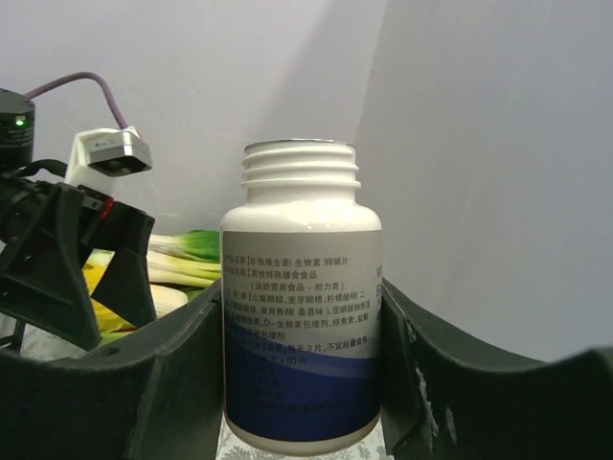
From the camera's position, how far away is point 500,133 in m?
0.637

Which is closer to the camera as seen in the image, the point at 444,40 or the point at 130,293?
the point at 130,293

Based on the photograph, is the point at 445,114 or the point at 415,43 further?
the point at 415,43

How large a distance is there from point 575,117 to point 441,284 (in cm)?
37.0

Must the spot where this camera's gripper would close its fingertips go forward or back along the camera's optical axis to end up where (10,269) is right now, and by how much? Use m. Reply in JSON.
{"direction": "forward", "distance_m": 0.109}

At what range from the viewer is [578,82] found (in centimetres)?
53.1

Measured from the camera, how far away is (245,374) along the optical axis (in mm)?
102

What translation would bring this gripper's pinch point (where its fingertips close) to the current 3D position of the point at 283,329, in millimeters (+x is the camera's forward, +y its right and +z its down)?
(-53, -4, 5)

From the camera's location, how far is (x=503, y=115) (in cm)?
63.2

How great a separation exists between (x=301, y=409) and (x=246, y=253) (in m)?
0.043

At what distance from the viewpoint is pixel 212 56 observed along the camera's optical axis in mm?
737

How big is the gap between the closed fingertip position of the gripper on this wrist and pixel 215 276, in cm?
62.0

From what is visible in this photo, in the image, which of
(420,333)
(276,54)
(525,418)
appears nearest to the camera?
(525,418)

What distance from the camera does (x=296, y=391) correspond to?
0.317 ft

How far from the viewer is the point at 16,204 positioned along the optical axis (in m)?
0.306

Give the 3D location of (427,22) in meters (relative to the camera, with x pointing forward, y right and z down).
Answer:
(0.762, 0.247, -0.432)

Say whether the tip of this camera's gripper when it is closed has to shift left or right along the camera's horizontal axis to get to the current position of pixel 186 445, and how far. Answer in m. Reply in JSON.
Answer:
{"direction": "left", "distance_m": 0.027}

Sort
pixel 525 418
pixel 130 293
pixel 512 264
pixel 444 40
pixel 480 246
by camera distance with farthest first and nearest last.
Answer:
1. pixel 444 40
2. pixel 480 246
3. pixel 512 264
4. pixel 130 293
5. pixel 525 418

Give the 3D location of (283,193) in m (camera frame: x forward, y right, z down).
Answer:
(0.103, -0.006, -0.011)

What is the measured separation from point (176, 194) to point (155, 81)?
0.763 ft

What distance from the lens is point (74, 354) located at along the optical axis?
0.622m

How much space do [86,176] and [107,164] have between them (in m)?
0.021

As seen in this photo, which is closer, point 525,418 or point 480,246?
point 525,418

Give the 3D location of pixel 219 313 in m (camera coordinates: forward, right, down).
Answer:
(0.115, -0.027, 0.024)

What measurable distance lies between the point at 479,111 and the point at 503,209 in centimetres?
18.2

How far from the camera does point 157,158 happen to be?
777 mm

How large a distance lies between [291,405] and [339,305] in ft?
0.094
